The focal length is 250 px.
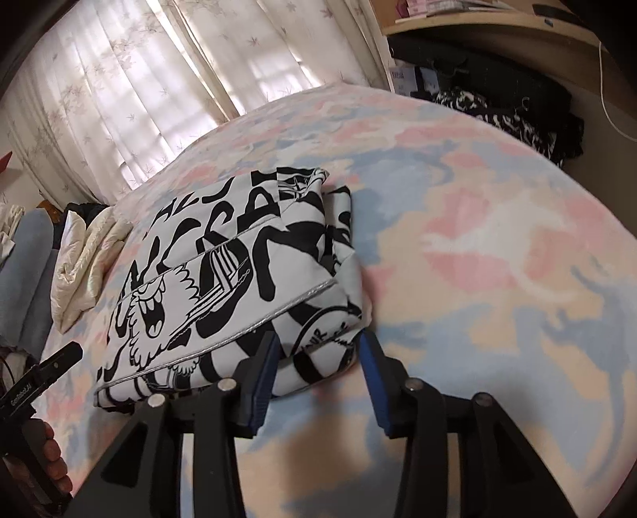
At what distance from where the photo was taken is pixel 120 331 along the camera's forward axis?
0.634 feet

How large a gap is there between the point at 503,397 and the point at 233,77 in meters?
1.46

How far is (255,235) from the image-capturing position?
0.688ft

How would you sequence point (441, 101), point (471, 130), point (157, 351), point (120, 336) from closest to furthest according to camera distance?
point (157, 351), point (120, 336), point (471, 130), point (441, 101)

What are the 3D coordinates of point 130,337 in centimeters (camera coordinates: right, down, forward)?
(-18.7, 6.3, 18.3)

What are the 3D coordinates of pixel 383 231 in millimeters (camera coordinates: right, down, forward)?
(59, -39, 215)

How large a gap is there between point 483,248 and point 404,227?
7.4cm

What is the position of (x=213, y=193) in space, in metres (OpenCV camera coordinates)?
(-0.141, -0.108, 0.294)

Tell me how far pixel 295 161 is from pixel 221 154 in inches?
14.04

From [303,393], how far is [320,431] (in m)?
0.03

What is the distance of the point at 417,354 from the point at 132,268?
0.34 meters

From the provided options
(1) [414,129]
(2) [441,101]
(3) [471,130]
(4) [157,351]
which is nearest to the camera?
(4) [157,351]

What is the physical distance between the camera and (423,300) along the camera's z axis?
157mm

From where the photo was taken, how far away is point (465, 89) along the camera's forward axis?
0.54 meters

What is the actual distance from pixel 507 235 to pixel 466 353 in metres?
0.11

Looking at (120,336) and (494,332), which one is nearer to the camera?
(494,332)

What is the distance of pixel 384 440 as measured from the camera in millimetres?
109

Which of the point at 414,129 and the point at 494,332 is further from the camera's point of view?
the point at 414,129

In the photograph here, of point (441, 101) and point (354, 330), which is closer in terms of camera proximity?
point (354, 330)

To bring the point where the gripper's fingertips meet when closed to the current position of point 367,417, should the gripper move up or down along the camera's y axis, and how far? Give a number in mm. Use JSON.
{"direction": "down", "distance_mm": 46}

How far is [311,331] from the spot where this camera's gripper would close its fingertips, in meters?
0.01

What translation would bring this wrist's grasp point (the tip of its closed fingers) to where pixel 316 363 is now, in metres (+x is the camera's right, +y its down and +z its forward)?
(-0.002, 0.017, 0.012)

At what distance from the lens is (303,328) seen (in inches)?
5.48

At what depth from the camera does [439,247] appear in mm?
179

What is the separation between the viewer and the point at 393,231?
0.688 feet

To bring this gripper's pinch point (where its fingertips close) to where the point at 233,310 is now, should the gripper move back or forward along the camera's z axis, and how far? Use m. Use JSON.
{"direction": "forward", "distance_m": 0.030}

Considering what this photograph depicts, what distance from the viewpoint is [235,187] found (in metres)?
0.29
